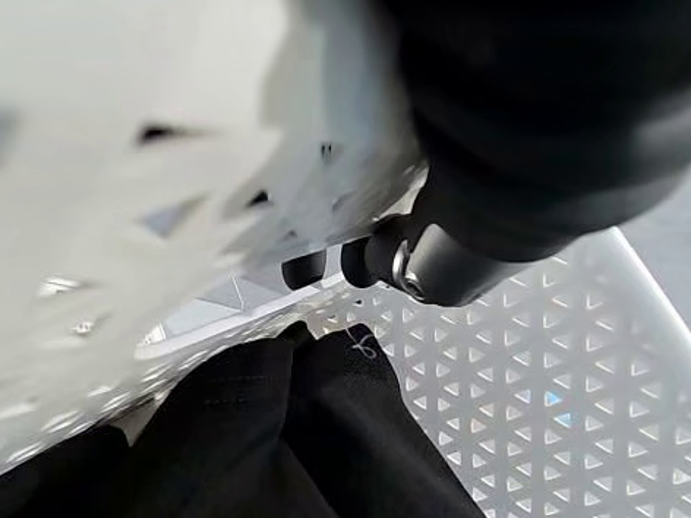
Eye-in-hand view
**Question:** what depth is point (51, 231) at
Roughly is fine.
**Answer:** 0.05 metres

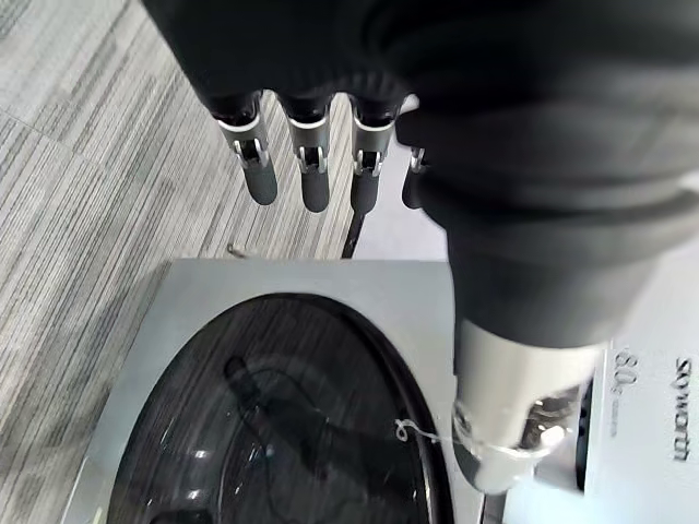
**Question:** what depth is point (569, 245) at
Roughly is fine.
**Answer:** 0.05 metres

